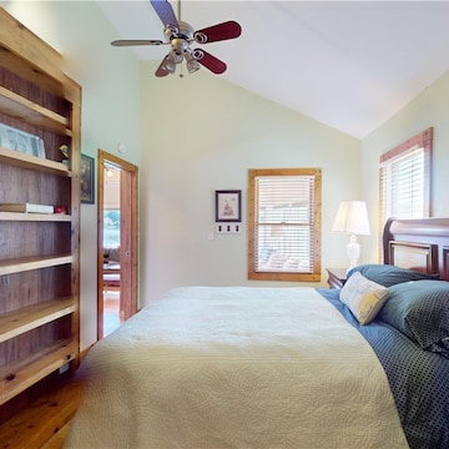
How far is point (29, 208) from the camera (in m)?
1.903
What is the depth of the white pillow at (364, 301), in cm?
184.3
